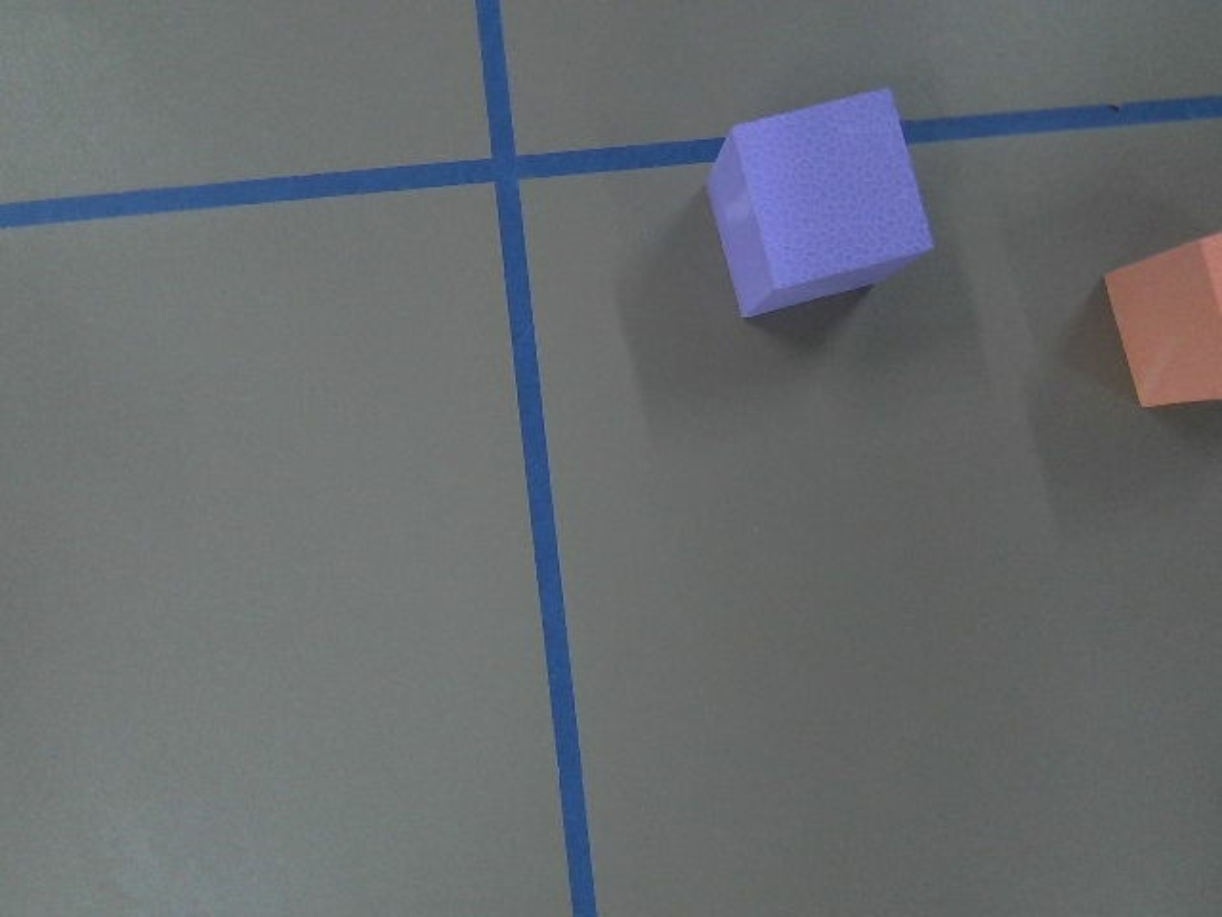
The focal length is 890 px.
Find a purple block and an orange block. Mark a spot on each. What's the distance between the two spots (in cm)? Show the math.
Purple block: pixel (812, 186), depth ≈ 31.9 cm
Orange block: pixel (1165, 297), depth ≈ 35.0 cm
Gap in the image plane ≈ 15.1 cm
Depth gap = 35.0 − 31.9 = 3.1 cm
Straight-line distance = √(gap in the image plane² + depth gap²) = √(15.1² + 3.1²) = 15.4 cm
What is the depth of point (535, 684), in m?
0.370
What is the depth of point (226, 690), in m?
0.364
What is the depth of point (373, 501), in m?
0.369
